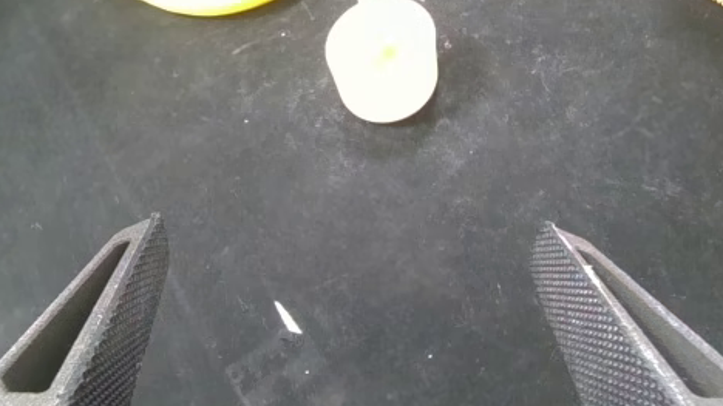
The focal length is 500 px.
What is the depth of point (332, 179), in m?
0.280
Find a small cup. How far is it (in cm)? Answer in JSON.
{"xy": [385, 60], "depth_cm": 25.4}
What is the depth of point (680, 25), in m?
0.248
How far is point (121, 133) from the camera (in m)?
0.336
